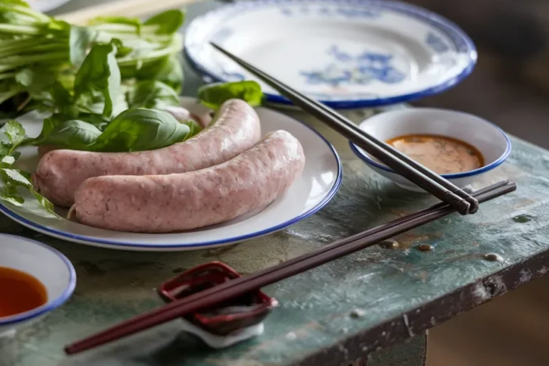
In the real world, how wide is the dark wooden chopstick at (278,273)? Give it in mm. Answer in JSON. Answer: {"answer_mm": 7}
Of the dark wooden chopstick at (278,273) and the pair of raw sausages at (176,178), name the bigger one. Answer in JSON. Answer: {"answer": "dark wooden chopstick"}
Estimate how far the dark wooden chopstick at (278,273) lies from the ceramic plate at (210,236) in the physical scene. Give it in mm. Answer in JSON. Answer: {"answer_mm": 53}
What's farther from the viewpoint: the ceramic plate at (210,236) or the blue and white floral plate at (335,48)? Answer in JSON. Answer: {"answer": "blue and white floral plate"}
